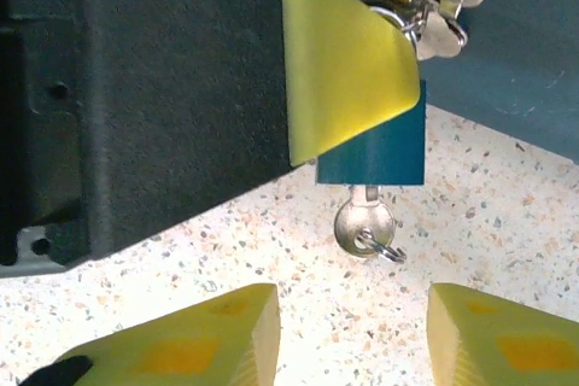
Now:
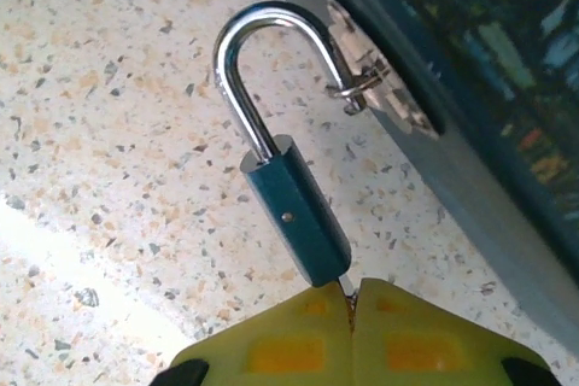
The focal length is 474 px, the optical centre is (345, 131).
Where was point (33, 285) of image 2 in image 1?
[175, 286]
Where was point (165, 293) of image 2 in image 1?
[256, 271]
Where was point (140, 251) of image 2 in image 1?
[234, 248]
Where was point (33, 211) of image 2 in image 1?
[166, 240]
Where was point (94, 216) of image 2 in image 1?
[202, 233]
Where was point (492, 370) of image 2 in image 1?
on the gripper
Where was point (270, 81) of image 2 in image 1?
hidden
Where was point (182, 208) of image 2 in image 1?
[253, 213]
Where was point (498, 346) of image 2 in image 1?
on the gripper
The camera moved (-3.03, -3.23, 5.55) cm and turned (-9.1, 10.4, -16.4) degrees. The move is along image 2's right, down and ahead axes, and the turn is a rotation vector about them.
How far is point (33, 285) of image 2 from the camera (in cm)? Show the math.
Match in image 1: (175, 286)
Lens distortion: small
Corrected for the turn = (175, 286) rotated by (9.1, -10.4, 16.4) degrees = (48, 148)
Disparity in y = 148 - 285 = -137 px
Pixels from centre = 148 - 131 = 17 px
Depth = (focal length · move down - pixels from centre · move ahead) / disparity = (474 · (-3.23) - 17 · 5.55) / (-137) = (-1531.02 - 94.35) / (-137) = -1625.37 / (-137) = 11.9 cm
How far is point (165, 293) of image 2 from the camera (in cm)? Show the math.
Match in image 1: (256, 271)
Lens distortion: small
Corrected for the turn = (256, 271) rotated by (9.1, -10.4, 16.4) degrees = (141, 155)
Disparity in y = 155 - 293 = -138 px
Pixels from centre = 155 - 131 = 24 px
Depth = (focal length · move down - pixels from centre · move ahead) / disparity = (474 · (-3.23) - 24 · 5.55) / (-138) = (-1531.02 - 133.2) / (-138) = -1664.22 / (-138) = 12.1 cm
